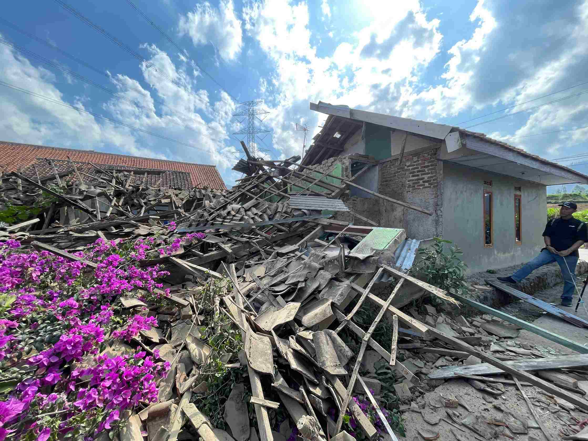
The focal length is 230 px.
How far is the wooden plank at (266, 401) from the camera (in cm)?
182.6
